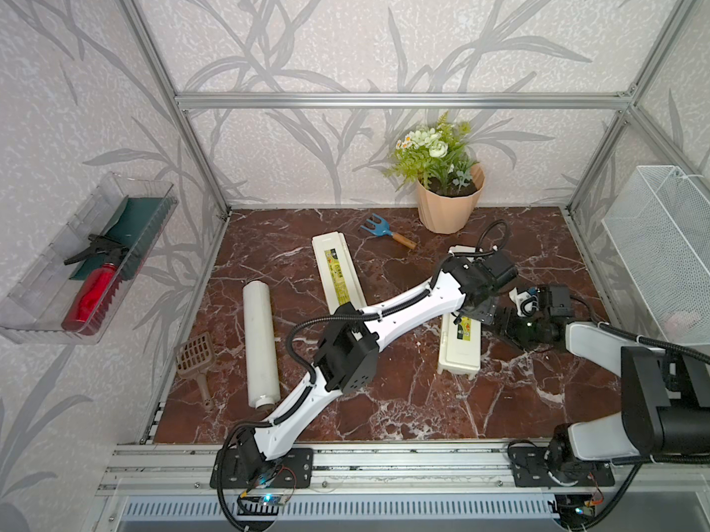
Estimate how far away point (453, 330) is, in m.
0.860
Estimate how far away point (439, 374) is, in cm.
87.3
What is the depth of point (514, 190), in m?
1.236
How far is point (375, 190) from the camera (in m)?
1.226
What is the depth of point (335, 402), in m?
0.840
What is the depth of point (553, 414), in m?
0.823
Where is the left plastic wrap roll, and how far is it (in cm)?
(260, 342), 88.3 cm
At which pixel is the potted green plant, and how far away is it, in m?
(450, 191), 1.111 m
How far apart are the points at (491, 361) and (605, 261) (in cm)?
52.2
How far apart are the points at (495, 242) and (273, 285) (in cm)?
67.7
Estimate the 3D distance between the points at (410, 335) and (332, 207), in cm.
52.9
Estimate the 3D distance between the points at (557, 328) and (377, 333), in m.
0.372
